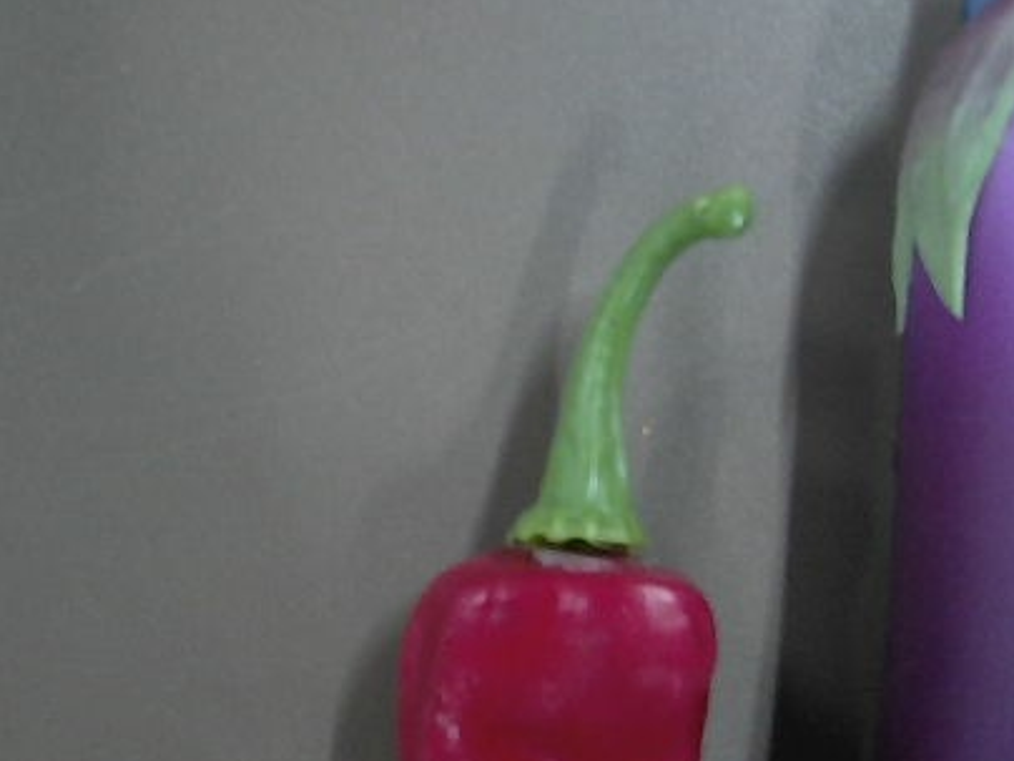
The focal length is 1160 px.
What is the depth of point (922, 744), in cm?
14.9
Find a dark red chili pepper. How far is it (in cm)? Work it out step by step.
Location: (558, 656)
Endpoints: (415, 614), (713, 631)
Apparent size = √((713 − 415)² + (631 − 614)²) = 298 px
Actual size ≈ 3.7 cm
Distance = focal length × actual size ÷ apparent size = 1160 × 3.7 ÷ 298 = 14.4 cm
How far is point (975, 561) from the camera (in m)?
0.15
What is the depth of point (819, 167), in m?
0.18
